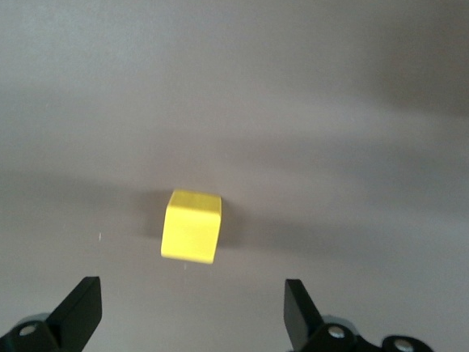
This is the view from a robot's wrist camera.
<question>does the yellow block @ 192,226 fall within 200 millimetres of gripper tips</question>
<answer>yep</answer>
